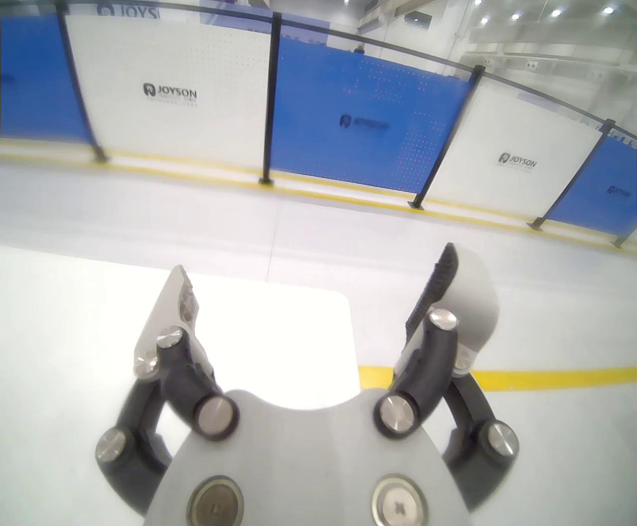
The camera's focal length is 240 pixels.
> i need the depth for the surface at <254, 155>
6.7 feet.
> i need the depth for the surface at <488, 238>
6.8 feet.
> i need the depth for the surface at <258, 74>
5.5 feet.
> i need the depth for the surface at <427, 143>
6.5 feet.
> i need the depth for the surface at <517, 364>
3.9 feet.
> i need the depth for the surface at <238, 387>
1.1 feet.
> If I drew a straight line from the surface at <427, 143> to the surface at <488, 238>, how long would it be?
3.3 feet.
